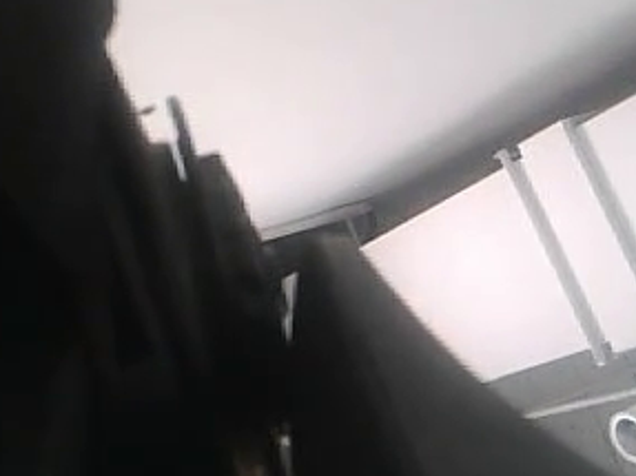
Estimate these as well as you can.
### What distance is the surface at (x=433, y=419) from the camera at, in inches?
~3.2 inches

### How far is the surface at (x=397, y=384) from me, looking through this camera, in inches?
~3.4 inches

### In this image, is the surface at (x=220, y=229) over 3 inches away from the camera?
yes

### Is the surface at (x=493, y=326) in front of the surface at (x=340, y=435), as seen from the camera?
no

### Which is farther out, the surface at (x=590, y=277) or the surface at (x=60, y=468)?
the surface at (x=590, y=277)

